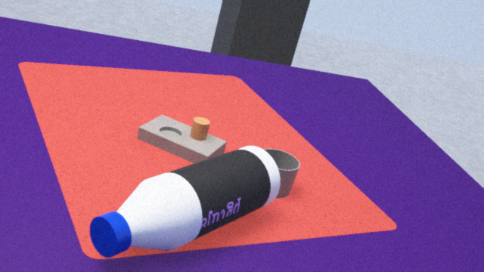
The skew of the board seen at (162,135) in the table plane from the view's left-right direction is 23 deg.
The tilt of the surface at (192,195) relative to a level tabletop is 36 deg.
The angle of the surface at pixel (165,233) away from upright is 4 deg.
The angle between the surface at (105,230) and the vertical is 0 deg.
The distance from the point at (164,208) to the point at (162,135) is 18.9 centimeters.
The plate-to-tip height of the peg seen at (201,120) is 1.9 centimeters.
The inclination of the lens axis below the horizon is 24 deg.
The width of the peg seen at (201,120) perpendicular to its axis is 1.8 centimeters.
